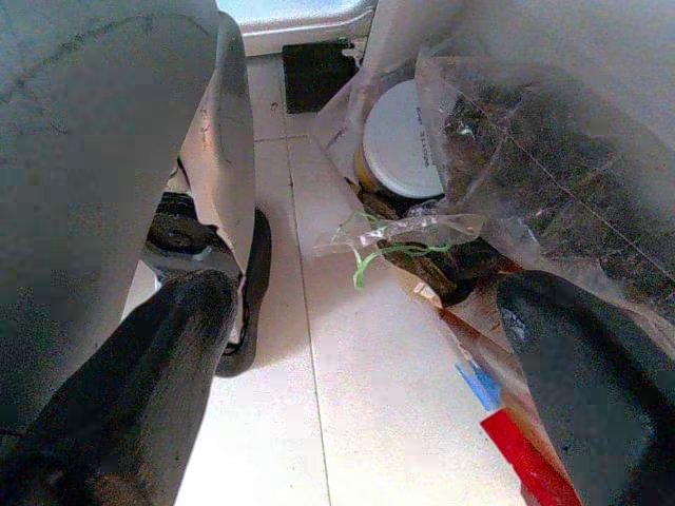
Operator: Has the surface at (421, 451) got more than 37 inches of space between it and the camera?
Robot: nope
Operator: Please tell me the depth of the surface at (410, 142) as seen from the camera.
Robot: approximately 10.1 inches
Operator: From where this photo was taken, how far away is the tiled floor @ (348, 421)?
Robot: approximately 20.3 inches
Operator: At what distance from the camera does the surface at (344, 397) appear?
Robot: approximately 20.3 inches
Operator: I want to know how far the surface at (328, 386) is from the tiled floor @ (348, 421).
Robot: approximately 1.9 inches
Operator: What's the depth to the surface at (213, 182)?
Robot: approximately 7.9 inches
